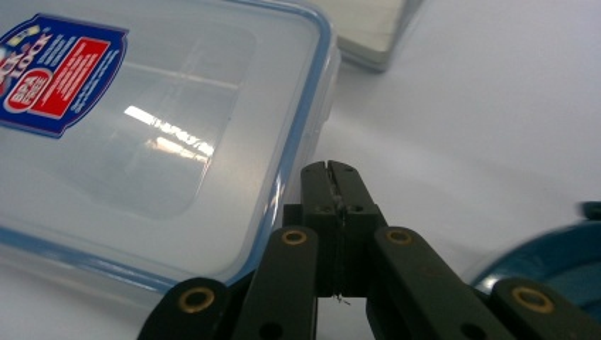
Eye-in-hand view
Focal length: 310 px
**which of the point at (389, 187) and the point at (139, 302) does the camera see from farther away**
The point at (389, 187).

**what depth is the point at (399, 40) at
Measure in m.**
Approximately 0.196 m.

**What is the depth separation between the point at (329, 252) and the point at (94, 293), the farther of the two? Measure in m.**
Approximately 0.070 m.

**If I'm looking through this camera, how far away is the point at (360, 99)? Measure in m.**
Approximately 0.192 m.

**In this picture, how far from the camera is the point at (597, 89)? Measure in m.**
Approximately 0.192 m.

**What distance separates the point at (329, 252) from the point at (360, 99)? Measure in m.**
Approximately 0.134 m.

